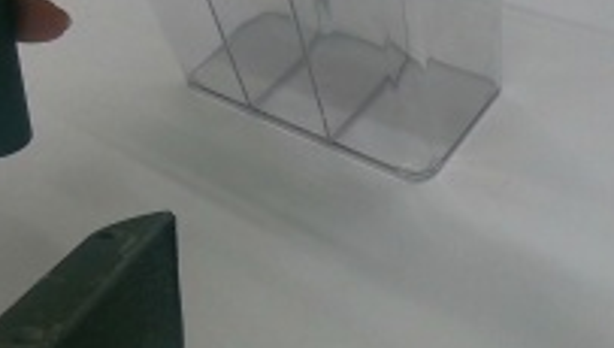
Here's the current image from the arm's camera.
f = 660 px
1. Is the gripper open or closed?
The gripper is open.
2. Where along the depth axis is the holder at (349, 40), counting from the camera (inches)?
Its depth is about 7.9 inches.
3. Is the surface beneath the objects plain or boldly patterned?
The surface is plain, with only soft shadows across it.
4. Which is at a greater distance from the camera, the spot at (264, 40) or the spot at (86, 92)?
I think the spot at (86, 92).
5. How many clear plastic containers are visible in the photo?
There is one clear plastic container.
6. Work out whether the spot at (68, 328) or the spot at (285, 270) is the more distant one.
The spot at (285, 270) sits farther back.
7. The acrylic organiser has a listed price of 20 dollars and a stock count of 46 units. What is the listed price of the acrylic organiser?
20 dollars
